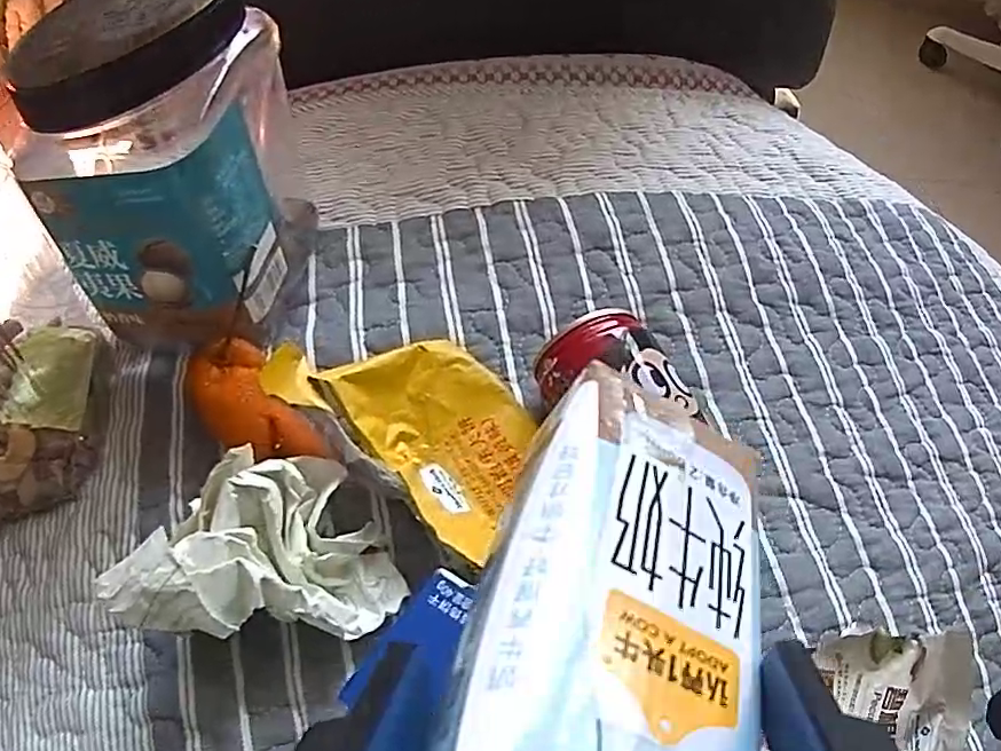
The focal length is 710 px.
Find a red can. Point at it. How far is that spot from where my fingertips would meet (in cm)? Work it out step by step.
Where the fingertips would meet: at (589, 665), depth ≈ 13.1 cm
Red can: at (607, 337), depth ≈ 25.8 cm
Forward = object depth - fingertip depth = 25.8 - 13.1 = 12.7 cm
Right of the fingertips ≈ 0.6 cm
Down from the fingertips ≈ -8.8 cm
Distance = √(forward² + right² + down²) = √(12.7² + 0.6² + (-8.8)²) = 15.5 cm
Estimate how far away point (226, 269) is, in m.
0.235
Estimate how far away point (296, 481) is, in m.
0.231
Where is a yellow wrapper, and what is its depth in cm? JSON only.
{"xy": [423, 409], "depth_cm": 26.3}
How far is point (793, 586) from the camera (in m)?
0.278
